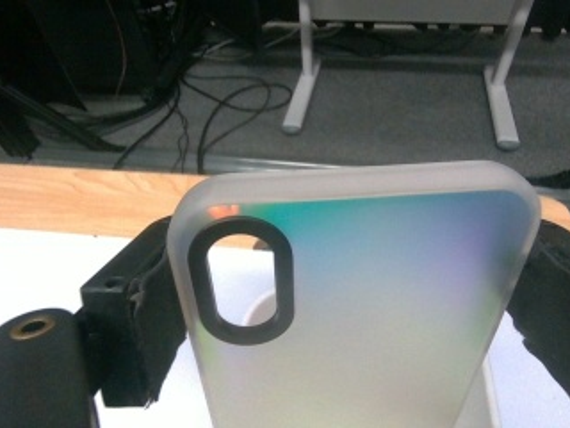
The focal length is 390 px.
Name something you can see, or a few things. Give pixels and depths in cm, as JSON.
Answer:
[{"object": "frosted translucent phone case", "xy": [360, 302], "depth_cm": 7.8}]

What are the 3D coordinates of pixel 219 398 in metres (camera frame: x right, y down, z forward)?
(-0.015, 0.043, 0.091)

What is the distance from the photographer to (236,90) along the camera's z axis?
63.51 inches

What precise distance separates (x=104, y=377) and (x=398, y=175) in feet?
0.209

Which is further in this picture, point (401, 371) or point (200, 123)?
point (200, 123)

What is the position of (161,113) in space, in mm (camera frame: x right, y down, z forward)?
(-484, -397, 1551)

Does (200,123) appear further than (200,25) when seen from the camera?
No

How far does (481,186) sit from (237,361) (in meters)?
0.061

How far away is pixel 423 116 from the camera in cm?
140.3

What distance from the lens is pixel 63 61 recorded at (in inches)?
52.05

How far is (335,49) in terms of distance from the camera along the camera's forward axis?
1761 mm

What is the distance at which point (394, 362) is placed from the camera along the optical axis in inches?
3.45

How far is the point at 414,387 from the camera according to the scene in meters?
0.092

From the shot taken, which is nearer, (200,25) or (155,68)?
(155,68)

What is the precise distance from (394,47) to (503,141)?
29.85 inches

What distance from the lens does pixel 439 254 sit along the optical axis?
0.239 ft

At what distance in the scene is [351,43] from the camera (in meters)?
1.781

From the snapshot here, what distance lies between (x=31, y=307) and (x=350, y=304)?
0.290 m
